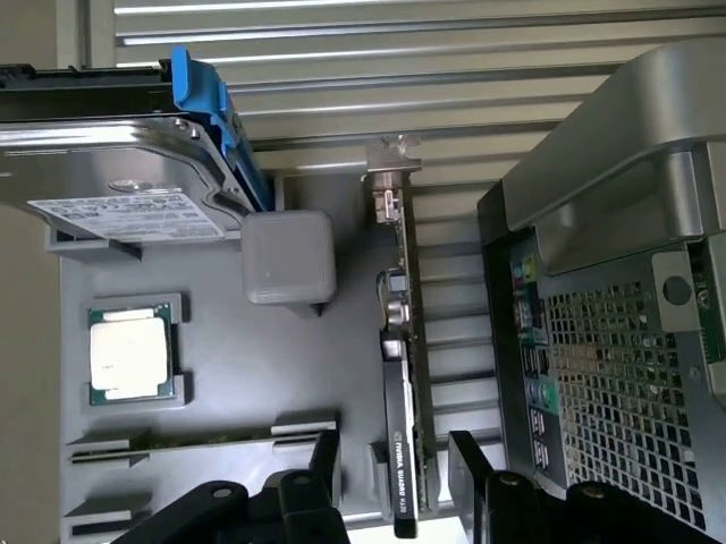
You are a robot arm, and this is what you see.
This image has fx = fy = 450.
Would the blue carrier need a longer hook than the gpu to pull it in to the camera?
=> no
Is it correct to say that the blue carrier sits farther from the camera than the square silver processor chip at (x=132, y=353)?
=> no
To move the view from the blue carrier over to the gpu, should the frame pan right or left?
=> right
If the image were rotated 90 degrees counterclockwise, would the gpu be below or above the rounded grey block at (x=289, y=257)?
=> above
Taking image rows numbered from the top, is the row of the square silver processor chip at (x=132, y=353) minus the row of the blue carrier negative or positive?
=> positive
